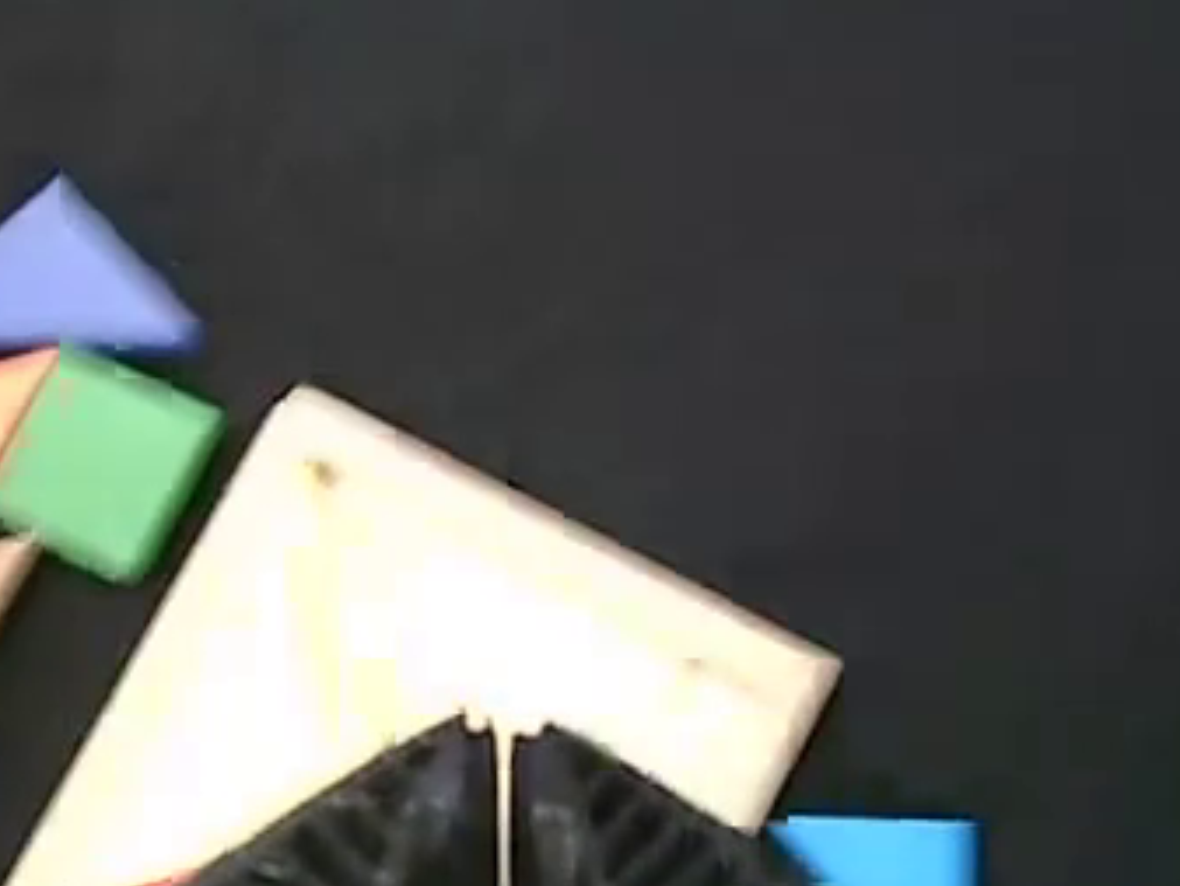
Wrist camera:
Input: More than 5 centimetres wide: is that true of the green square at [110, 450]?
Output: No.
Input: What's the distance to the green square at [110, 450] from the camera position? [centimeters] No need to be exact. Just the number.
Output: 32
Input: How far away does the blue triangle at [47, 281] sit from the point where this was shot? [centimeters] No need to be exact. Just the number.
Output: 32
